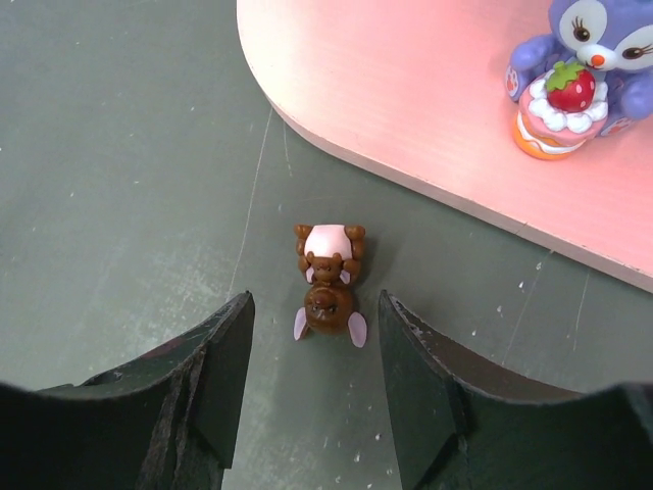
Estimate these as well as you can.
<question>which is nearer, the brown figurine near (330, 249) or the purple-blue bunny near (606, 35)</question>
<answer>The purple-blue bunny is closest.</answer>
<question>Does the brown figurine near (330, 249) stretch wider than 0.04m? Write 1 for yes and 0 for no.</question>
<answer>0</answer>
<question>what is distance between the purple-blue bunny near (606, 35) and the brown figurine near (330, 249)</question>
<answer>Best guess: 106mm.</answer>
